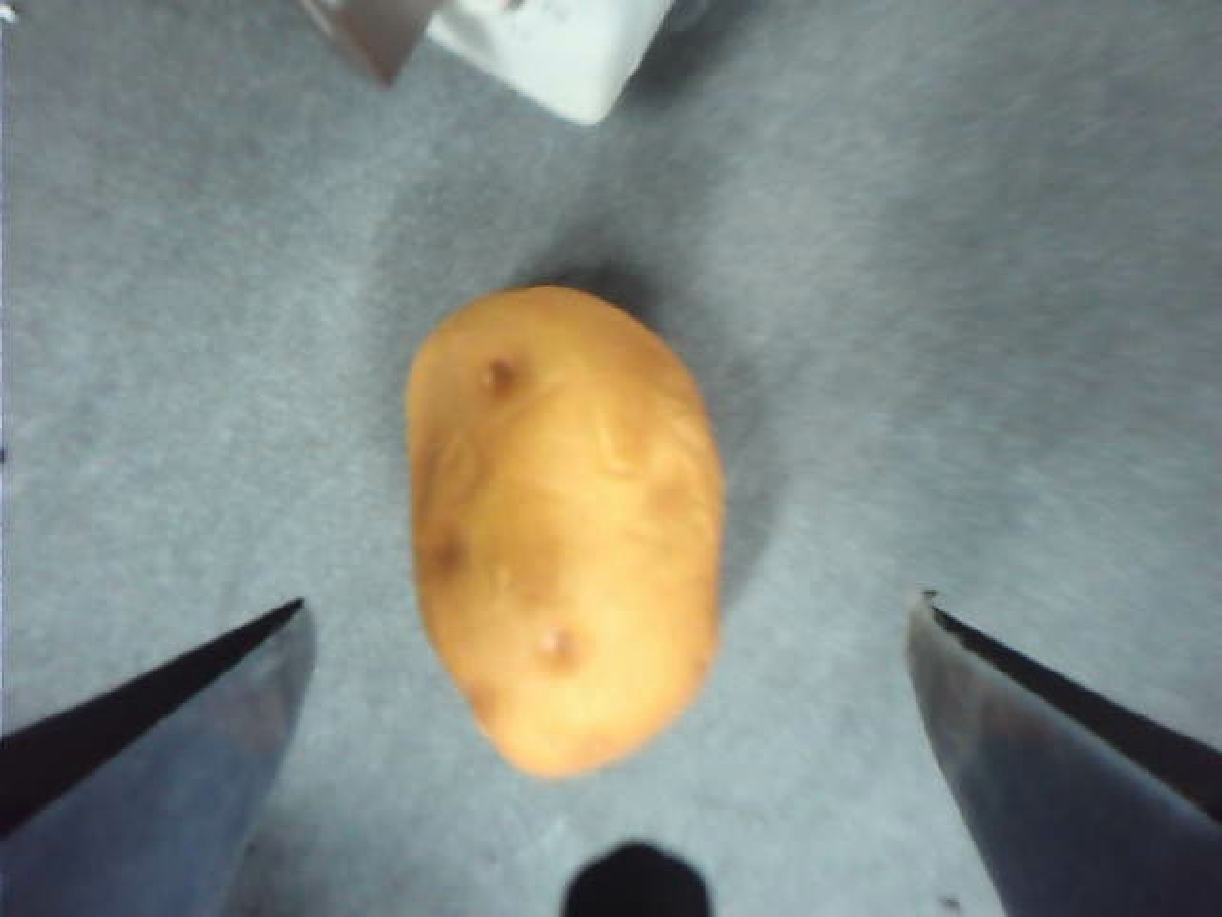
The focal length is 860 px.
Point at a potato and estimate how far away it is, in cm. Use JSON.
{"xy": [566, 469], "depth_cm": 14.4}
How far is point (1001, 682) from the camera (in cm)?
10.8
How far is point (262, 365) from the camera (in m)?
0.192
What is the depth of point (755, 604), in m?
0.208
